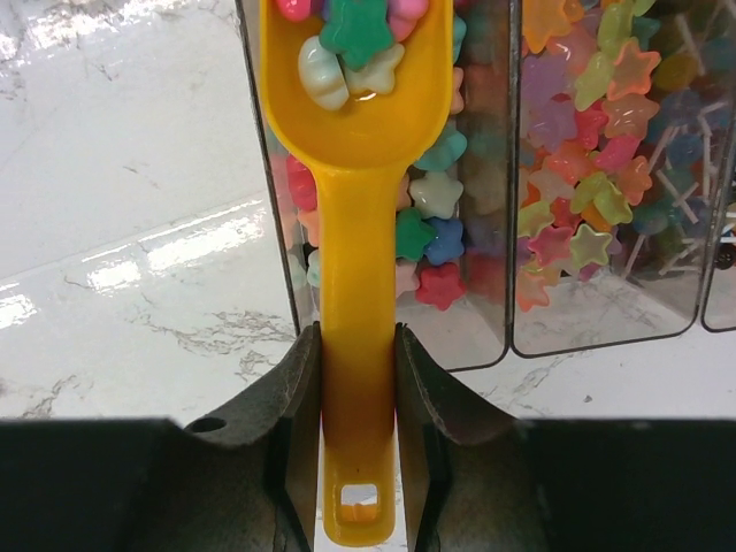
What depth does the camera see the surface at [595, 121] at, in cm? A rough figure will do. 18 centimetres.
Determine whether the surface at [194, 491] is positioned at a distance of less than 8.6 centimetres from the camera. Yep.
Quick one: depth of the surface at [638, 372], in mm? 261 millimetres.
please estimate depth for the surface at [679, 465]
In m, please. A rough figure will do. 0.03 metres.
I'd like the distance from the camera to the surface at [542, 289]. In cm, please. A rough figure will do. 21 centimetres.
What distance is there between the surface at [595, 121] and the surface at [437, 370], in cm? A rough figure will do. 14 centimetres.
